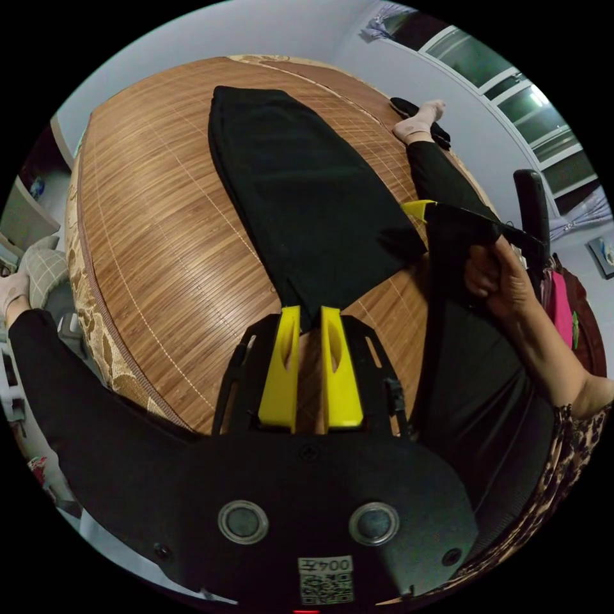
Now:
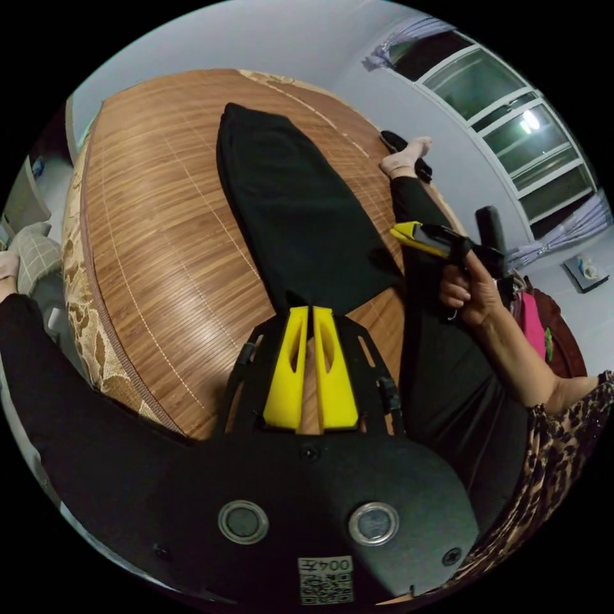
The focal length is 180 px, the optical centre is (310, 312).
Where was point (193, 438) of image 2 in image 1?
[199, 432]
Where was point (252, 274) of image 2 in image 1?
[252, 257]
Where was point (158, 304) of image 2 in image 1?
[157, 299]
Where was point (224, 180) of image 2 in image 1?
[218, 161]
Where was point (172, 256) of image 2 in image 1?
[167, 248]
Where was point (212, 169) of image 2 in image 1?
[204, 153]
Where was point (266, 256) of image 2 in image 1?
[266, 236]
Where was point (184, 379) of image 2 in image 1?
[186, 374]
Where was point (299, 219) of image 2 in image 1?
[303, 192]
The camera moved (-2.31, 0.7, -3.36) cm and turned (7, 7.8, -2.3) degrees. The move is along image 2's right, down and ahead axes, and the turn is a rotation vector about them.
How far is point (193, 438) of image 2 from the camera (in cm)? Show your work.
Same point in image 1: (199, 432)
Lens distortion: too large to triangulate
Depth by eye ≈ 17.9 cm
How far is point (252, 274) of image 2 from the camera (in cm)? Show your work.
Same point in image 1: (252, 257)
Lens distortion: small
Without the rotation = (252, 257) rotated by (-7, -7.8, 2.3) degrees = (228, 275)
Shift in x = 228 - 252 = -24 px
Pixels from centre = 228 - 310 = -82 px
Depth = (focal length * move right - pixels from centre * move ahead) / shift = (180 * (-2.31) - (-82) * (-3.36)) / (-24) = (-415.8 - 275.52) / (-24) = -691.32 / (-24) = 28.8 cm
